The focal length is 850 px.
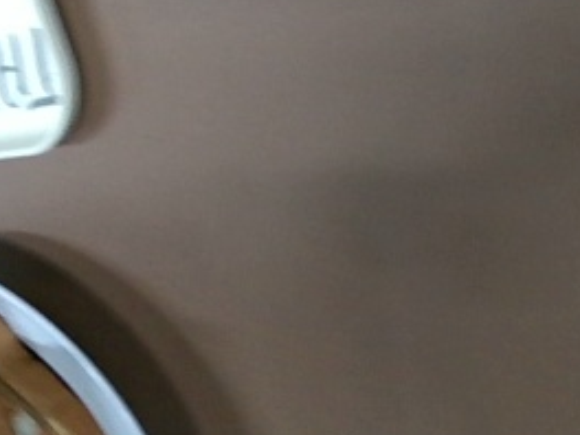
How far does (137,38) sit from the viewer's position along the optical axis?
11.95 inches

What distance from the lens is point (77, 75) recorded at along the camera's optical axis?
0.325 metres

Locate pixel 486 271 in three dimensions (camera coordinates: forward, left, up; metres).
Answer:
(0.272, -0.063, -0.017)

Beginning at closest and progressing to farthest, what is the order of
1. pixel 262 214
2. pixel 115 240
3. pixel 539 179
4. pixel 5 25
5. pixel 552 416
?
pixel 539 179
pixel 552 416
pixel 262 214
pixel 5 25
pixel 115 240

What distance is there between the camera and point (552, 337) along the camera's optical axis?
27.0cm

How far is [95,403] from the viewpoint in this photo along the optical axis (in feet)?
1.182

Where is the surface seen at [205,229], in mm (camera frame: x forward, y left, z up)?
(327, 32, -4)

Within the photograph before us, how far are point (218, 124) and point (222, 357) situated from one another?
0.105 metres

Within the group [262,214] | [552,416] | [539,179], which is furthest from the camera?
[262,214]

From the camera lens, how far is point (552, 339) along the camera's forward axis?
0.271 metres

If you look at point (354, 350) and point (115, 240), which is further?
point (115, 240)

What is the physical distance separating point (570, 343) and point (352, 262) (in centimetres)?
7.7

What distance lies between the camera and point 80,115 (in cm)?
33.5

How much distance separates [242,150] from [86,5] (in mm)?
79

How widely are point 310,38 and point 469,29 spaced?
5.2cm

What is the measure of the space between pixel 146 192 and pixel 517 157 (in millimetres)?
150

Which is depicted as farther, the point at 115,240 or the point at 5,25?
the point at 115,240

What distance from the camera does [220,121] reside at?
0.986 feet

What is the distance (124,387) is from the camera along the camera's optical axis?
0.397m

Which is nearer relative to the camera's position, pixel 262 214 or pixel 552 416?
pixel 552 416

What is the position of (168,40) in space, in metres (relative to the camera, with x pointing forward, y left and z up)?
(0.297, 0.043, 0.062)

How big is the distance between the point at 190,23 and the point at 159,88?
0.101 ft

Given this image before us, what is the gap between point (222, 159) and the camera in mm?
308
